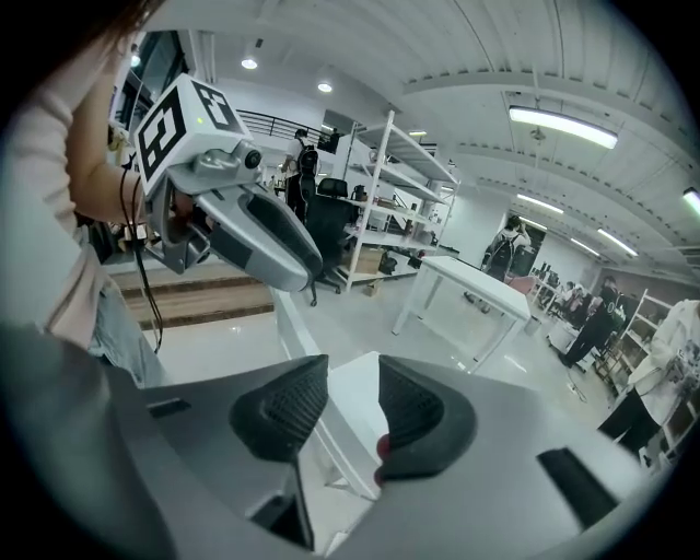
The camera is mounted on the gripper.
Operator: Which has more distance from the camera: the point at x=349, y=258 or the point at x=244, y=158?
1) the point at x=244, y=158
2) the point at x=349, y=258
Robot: 2
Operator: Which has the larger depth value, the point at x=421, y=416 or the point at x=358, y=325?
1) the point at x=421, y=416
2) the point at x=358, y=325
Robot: 2
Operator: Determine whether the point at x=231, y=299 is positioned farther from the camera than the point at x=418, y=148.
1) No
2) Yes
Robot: 1
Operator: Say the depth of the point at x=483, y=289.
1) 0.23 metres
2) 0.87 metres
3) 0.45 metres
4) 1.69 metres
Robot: 2
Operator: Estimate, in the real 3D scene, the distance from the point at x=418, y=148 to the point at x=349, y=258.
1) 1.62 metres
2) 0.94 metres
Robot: 1
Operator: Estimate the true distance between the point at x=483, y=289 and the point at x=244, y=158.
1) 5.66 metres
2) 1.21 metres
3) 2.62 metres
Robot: 2
